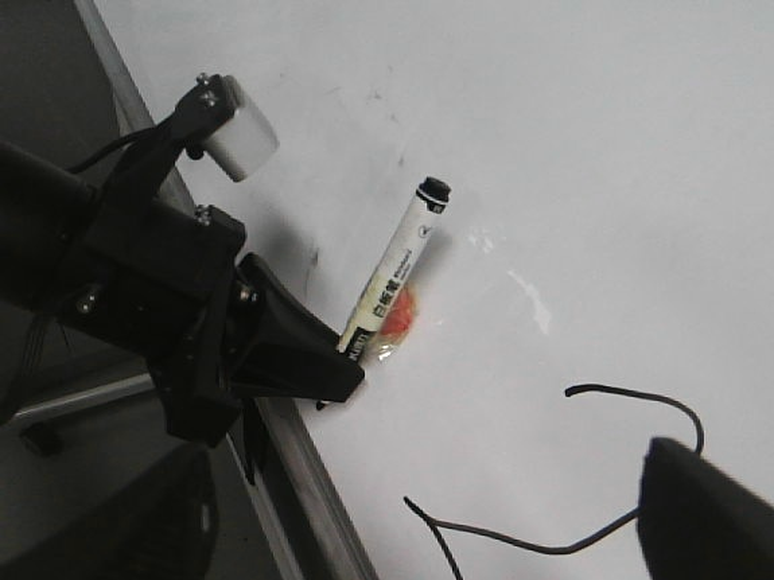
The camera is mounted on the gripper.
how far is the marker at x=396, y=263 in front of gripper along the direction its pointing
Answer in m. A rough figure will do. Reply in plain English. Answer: Projected onto the approach axis, the distance from the fingertips to the marker at x=396, y=263 comes to 0.20 m.
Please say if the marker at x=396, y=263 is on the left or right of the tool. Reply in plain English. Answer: With respect to the fingers, the marker at x=396, y=263 is located on the left.
